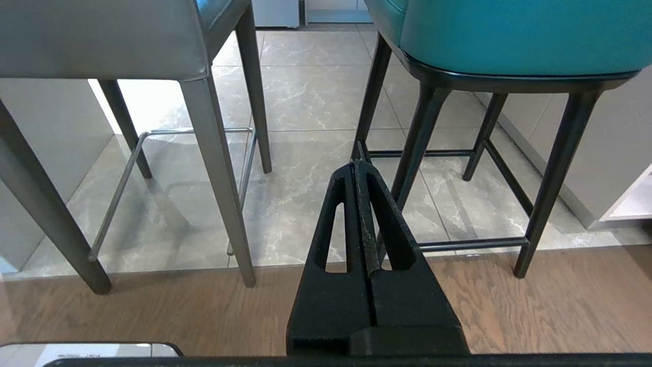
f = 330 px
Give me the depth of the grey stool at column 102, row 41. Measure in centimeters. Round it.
41 cm
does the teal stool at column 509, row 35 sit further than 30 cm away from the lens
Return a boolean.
true
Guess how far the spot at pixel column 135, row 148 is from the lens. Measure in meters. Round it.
0.96 m
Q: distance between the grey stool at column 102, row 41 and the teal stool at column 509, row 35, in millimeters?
511 mm
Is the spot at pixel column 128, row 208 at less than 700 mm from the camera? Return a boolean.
false
